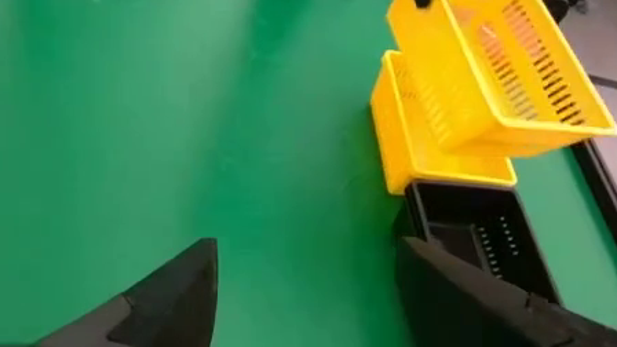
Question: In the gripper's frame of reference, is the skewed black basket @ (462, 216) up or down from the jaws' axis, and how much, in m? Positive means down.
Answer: 0.129

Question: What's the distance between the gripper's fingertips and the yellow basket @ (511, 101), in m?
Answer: 0.305

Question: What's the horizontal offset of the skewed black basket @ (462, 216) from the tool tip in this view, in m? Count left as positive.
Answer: -0.177

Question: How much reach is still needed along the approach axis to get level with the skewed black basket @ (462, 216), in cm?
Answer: 29.0

